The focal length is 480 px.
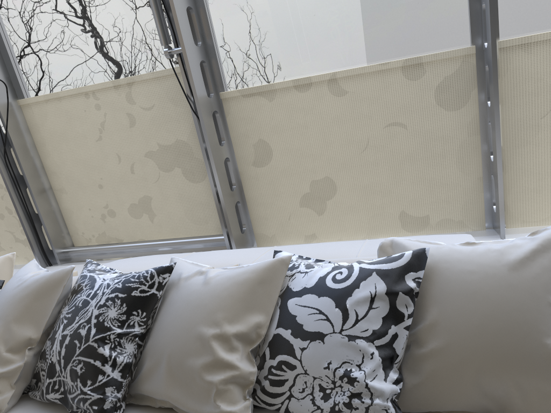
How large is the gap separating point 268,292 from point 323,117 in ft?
4.91

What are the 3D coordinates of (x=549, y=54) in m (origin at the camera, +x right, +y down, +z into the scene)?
(1.36, -0.76, 2.37)

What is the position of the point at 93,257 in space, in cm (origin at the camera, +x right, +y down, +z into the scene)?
(-134, 37, 351)

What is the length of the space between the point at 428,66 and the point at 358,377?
1835mm

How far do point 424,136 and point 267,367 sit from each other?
68.2 inches

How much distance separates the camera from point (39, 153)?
339 centimetres

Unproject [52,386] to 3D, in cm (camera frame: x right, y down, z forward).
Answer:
(-77, 62, 164)

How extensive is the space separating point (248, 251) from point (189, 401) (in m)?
0.92

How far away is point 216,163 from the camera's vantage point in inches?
111

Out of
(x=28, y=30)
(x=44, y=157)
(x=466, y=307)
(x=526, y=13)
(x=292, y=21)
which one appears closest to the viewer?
(x=466, y=307)

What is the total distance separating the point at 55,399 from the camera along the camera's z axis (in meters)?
1.63

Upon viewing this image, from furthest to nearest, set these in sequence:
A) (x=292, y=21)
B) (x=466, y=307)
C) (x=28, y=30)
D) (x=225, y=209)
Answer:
(x=28, y=30) > (x=225, y=209) > (x=292, y=21) > (x=466, y=307)

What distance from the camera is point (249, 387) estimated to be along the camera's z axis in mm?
1410

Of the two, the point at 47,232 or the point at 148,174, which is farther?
the point at 47,232

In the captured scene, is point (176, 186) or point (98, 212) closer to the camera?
point (176, 186)

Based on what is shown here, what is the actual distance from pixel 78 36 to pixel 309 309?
8.31 ft

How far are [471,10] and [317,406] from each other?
6.86 feet

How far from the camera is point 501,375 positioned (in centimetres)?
126

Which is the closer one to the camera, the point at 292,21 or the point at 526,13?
the point at 526,13

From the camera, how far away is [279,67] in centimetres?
280

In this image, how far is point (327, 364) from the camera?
4.34ft

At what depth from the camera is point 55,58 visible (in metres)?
3.15

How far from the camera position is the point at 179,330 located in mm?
1524
